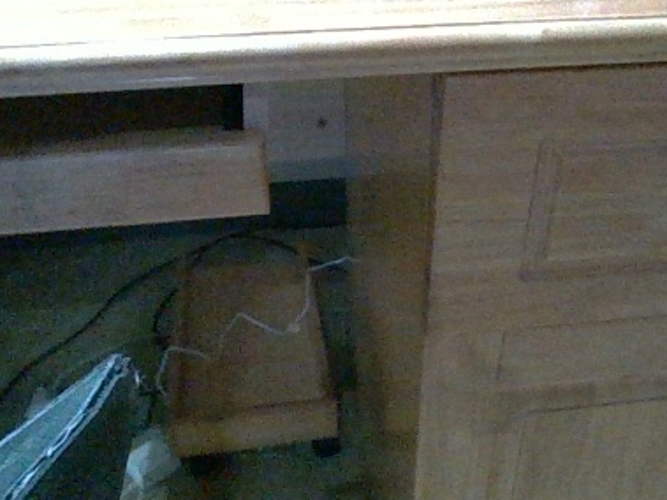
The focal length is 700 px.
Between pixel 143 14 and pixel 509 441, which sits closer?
pixel 143 14

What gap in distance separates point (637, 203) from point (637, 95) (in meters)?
0.08

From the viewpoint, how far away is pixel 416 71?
383 millimetres

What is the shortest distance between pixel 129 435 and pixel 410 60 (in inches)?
12.29

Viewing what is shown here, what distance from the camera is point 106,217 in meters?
0.41

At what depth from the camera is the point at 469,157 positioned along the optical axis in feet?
1.38

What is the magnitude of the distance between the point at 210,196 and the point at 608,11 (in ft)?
0.83

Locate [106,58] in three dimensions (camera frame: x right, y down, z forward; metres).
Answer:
(-0.117, -0.098, 0.361)

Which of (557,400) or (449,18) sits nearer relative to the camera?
(449,18)

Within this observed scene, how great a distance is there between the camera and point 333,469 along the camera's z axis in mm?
1145

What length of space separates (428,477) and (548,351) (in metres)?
0.16

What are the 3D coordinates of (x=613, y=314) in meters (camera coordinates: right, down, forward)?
(0.205, 0.047, 0.507)

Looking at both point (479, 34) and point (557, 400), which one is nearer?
point (479, 34)

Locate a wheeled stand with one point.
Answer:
(254, 370)

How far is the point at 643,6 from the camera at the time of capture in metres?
0.40

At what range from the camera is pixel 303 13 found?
1.335 feet

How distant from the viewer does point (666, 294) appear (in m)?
0.50

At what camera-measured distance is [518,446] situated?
58.6 cm
